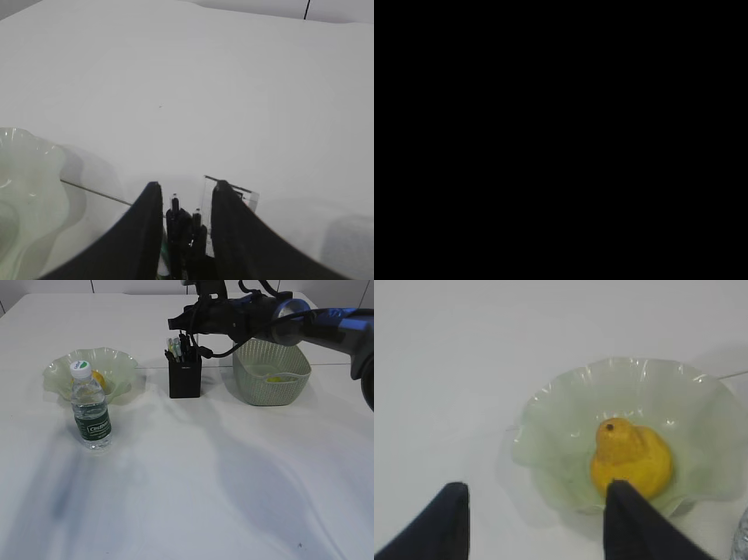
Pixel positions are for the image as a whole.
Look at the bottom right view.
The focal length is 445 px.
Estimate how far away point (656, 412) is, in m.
0.489
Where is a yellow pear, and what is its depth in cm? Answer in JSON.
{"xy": [632, 458], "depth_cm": 38.0}
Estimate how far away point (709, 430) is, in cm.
43.8
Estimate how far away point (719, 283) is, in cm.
69.7
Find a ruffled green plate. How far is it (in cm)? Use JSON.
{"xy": [691, 387], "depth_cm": 46.3}
